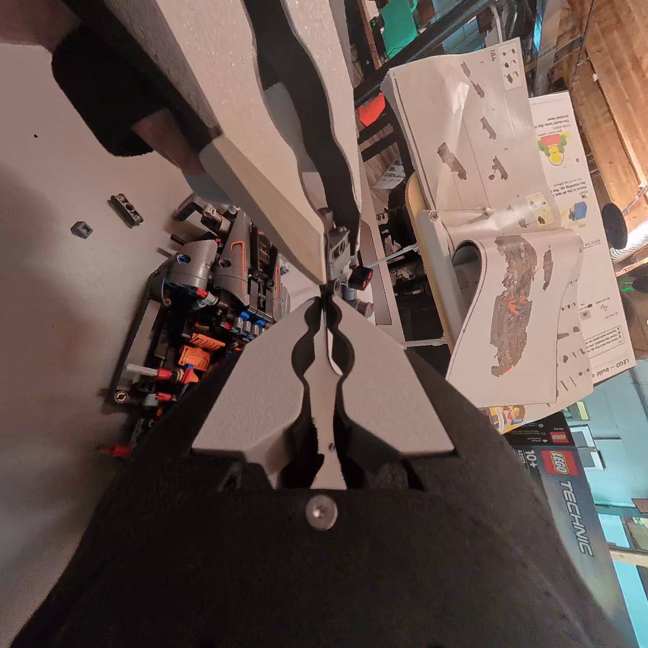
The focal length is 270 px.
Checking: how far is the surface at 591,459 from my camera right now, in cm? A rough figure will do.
119 cm
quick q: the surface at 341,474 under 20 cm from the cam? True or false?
false
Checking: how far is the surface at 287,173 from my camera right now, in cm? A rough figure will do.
9 cm
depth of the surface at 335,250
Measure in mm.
119 mm
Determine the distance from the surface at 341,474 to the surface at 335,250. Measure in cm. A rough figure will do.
32 cm
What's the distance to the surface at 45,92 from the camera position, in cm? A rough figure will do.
19 cm
